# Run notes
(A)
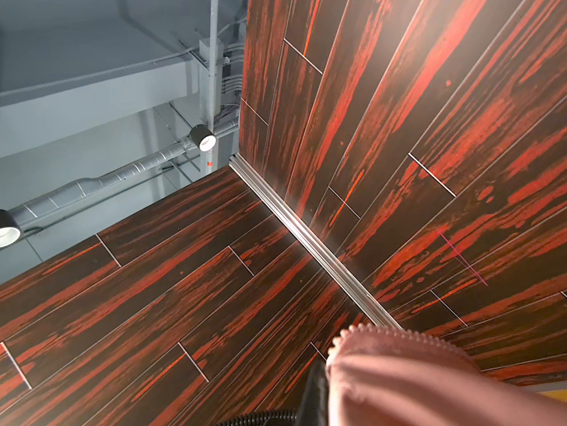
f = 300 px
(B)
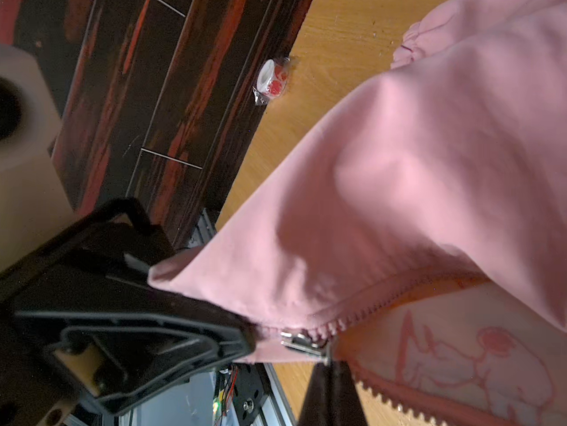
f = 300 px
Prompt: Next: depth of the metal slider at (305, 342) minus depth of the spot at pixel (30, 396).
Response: approximately -1.2 in

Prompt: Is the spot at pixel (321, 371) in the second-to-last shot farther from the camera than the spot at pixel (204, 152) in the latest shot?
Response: no

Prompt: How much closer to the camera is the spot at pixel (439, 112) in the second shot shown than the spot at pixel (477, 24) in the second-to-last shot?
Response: 10.4 in

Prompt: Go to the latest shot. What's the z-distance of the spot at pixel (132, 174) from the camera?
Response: approximately 23.9 in

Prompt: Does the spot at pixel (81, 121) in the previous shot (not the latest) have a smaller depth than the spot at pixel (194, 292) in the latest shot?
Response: no

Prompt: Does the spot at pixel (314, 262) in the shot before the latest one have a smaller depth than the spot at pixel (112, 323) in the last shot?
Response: no

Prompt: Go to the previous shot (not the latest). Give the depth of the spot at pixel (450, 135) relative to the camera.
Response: approximately 17.8 in

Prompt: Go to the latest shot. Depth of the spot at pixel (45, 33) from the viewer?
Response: approximately 18.6 in

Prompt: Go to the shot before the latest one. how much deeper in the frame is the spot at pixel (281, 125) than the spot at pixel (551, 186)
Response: approximately 15.0 in

